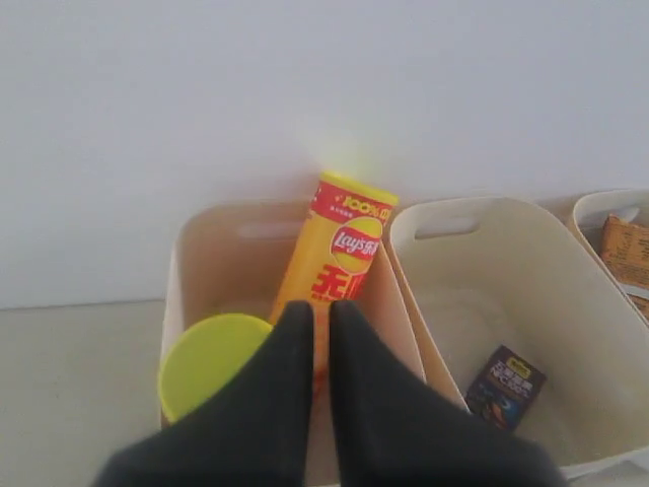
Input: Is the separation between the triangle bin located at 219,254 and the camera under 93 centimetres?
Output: Yes.
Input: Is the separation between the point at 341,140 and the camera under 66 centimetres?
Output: Yes.
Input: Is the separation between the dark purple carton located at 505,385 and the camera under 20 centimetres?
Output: No.
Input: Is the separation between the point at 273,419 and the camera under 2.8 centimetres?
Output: No.
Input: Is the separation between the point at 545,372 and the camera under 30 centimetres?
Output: No.
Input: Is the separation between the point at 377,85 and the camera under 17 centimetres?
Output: No.
